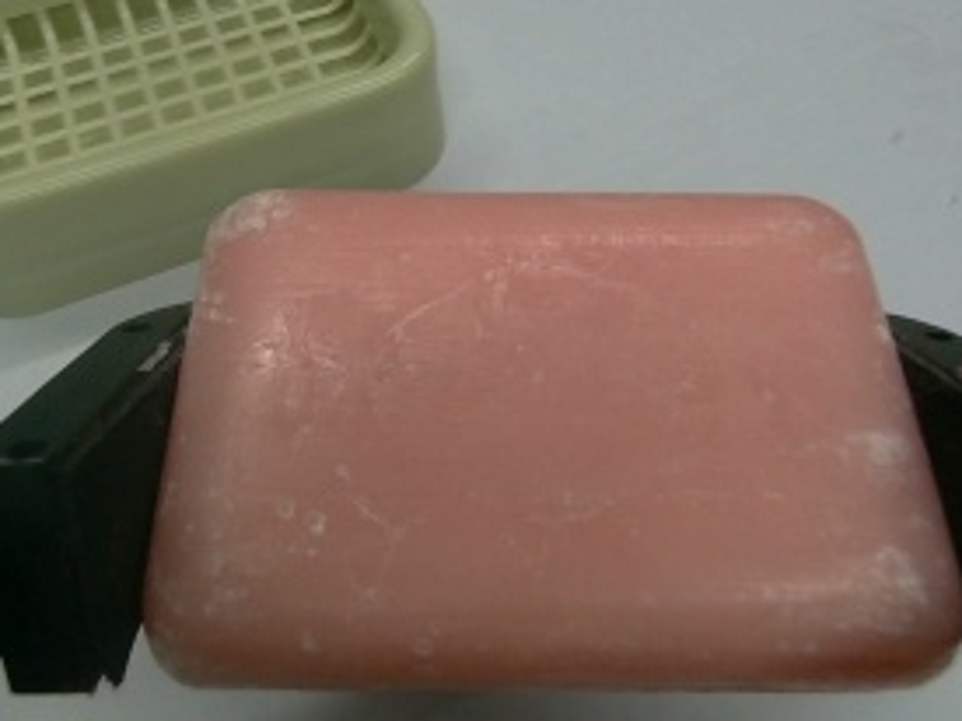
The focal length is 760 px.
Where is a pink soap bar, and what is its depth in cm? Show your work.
Pixel: (547, 463)
Edge pixels: (174, 437), (919, 444)
Apparent span = sqrt((919 - 174)^2 + (444 - 437)^2) = 745 px
True span: about 6.7 cm
Depth = focal length * true span / apparent span = 760 * 6.7 / 745 = 6.8 cm
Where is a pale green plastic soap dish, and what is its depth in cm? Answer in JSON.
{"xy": [141, 68], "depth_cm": 18.6}
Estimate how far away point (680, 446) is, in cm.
6.6
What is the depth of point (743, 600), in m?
0.060
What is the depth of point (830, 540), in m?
0.063
